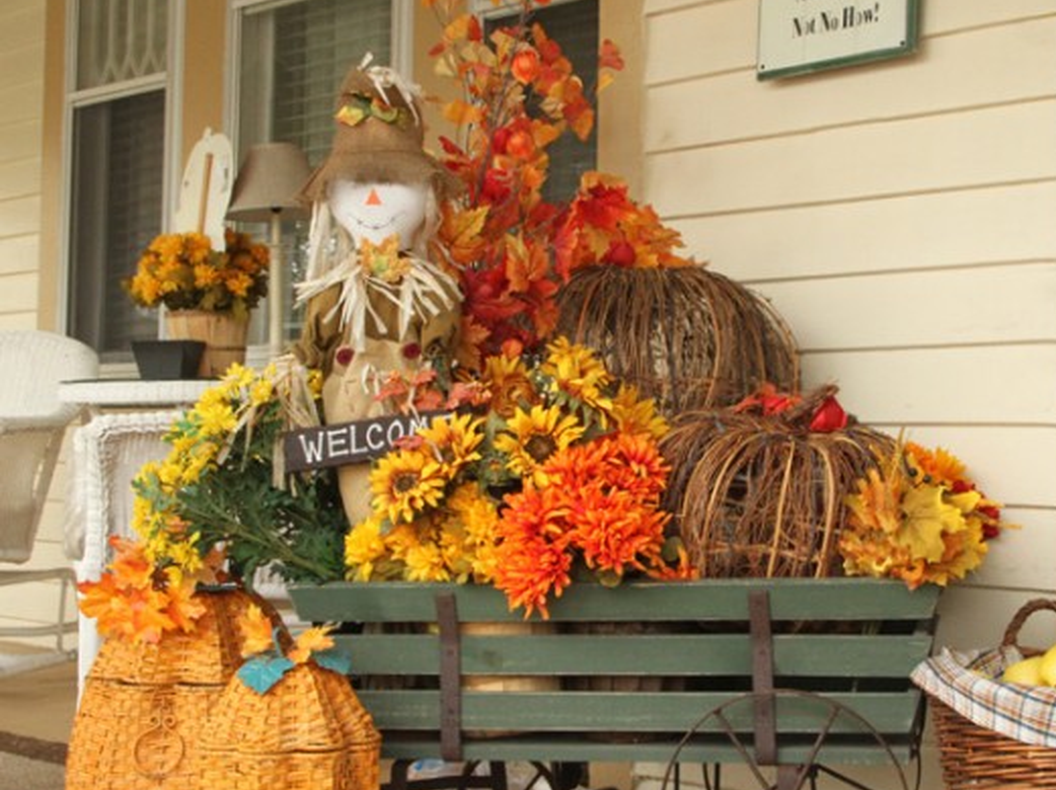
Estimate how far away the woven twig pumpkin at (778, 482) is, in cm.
285.1
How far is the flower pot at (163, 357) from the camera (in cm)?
439.5
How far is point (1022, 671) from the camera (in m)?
2.764
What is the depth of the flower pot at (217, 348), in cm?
452.0
